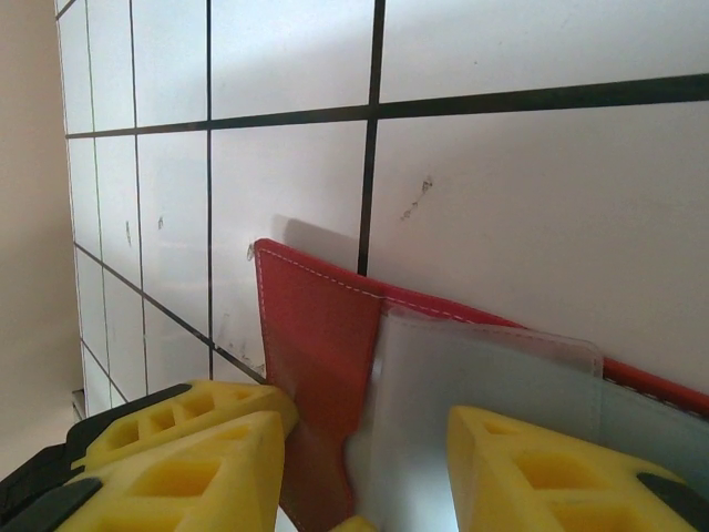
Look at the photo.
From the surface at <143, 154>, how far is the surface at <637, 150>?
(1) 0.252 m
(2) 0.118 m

1

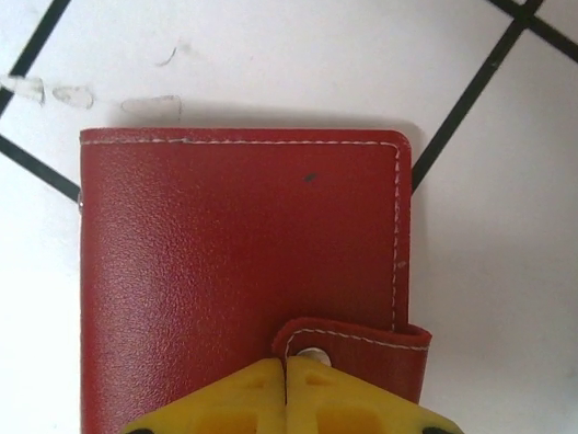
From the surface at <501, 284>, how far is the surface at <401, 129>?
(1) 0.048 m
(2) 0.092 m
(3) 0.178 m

1

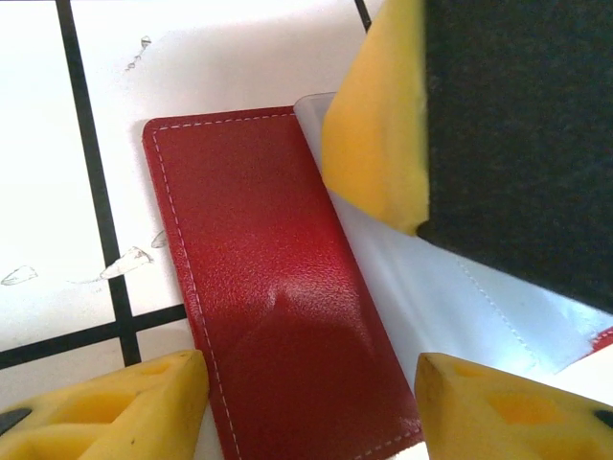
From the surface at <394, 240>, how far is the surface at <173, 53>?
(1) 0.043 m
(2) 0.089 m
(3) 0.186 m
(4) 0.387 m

2

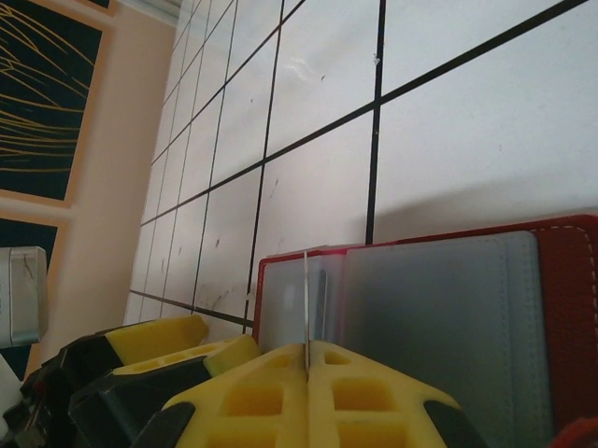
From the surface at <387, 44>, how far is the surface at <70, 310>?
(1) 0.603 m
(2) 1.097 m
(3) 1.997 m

1

